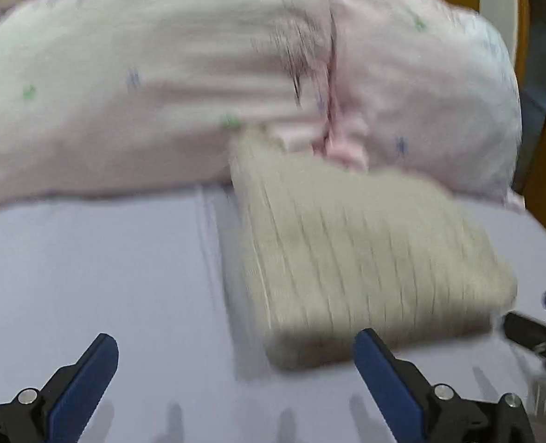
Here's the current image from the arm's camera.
Estimate depth: the spot at pixel (192, 19). Round it.
About 10 in

I need to know which of the spot at pixel (186, 442) and the spot at pixel (232, 257) is farther from the camera.
The spot at pixel (232, 257)

Tell me whether the spot at pixel (293, 106) is closer to the camera than the spot at pixel (196, 58). Write 1 for yes and 0 for no.
0

Please report the distance between the lens and the spot at pixel (352, 273). Round it.
About 6 in

